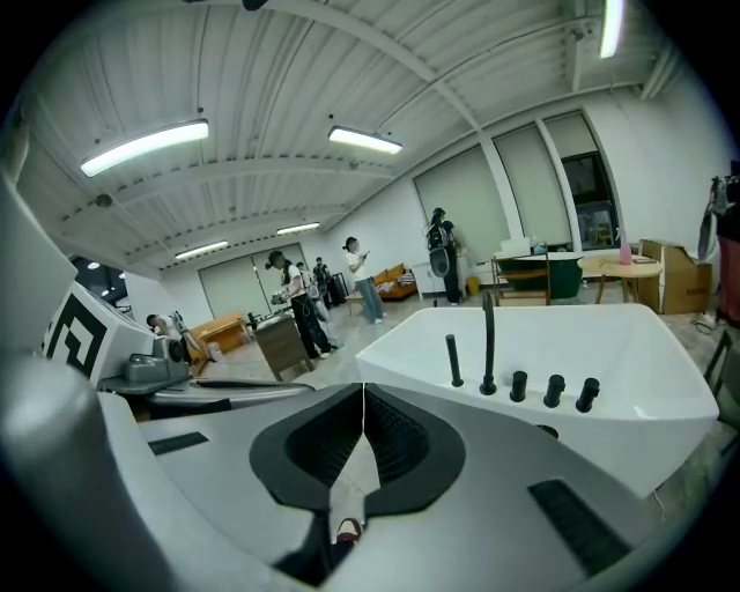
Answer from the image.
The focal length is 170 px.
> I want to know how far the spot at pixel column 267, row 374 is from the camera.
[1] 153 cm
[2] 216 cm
[2]
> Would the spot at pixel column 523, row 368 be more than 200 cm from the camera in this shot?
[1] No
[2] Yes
[1]
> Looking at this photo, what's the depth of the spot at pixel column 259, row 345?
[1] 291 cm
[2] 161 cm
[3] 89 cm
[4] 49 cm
[2]
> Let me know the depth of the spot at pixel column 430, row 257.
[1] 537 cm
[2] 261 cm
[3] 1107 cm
[2]
